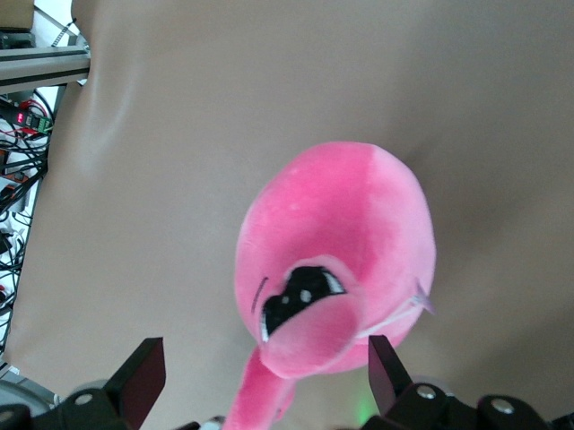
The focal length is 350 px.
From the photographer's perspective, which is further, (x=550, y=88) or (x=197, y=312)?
(x=197, y=312)

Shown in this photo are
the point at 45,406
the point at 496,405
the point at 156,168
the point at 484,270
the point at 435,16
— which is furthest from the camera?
the point at 45,406

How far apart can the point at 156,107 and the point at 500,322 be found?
0.754m

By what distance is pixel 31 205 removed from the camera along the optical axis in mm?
767

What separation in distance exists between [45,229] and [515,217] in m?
0.985

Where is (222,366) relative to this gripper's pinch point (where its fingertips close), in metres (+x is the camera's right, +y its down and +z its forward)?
(-0.165, 0.340, 0.753)

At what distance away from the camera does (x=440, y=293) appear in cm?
66.0

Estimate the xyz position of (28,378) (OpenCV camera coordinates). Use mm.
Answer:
(-851, 529, 1123)

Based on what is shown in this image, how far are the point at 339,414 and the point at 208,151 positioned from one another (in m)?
0.684

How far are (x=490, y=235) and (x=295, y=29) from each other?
1.496ft

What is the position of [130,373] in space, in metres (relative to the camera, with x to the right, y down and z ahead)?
(-0.056, 0.055, 0.120)

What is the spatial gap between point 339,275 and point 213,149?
427mm

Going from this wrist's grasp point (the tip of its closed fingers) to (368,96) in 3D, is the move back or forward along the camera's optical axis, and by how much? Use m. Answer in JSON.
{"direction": "forward", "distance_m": 0.358}

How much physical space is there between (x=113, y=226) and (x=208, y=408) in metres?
0.634

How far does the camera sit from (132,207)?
72.8 centimetres

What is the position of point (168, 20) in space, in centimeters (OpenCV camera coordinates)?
(-18.8, -30.5, 53.4)

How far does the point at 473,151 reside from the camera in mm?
524

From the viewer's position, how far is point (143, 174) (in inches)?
26.80

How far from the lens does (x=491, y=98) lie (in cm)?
48.6

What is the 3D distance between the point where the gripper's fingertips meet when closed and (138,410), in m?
0.060

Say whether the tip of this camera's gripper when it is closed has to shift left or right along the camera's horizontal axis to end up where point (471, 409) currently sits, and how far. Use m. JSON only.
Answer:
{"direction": "right", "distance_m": 0.065}

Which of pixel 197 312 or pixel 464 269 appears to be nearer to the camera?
pixel 464 269

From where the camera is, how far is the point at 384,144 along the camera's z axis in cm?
55.0

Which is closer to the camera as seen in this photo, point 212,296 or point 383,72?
point 383,72

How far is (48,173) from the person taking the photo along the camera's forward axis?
28.93 inches

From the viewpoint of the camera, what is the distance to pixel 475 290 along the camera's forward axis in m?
0.639

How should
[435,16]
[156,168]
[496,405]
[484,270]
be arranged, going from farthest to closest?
[156,168], [484,270], [435,16], [496,405]
